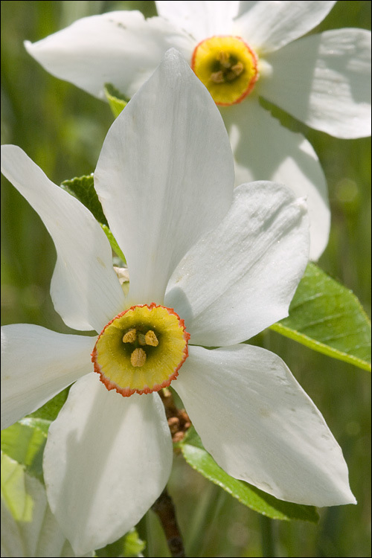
i need the depth for the flower center at <140, 350>

14.2 cm

Depth reading at the small green leaflet at <241, 486>?

15.1 cm

Which is closer: the spot at <167, 21>, the spot at <219, 283>?

the spot at <219, 283>

Estimate the true distance between the white petal at <164, 174> and the flower center at <140, 350>.

2.5 cm

how far away is the white petal at <164, 174> from the camera in this shot

13.1 cm

How far away from the viewer does the spot at <161, 172> sit?

13.1 cm

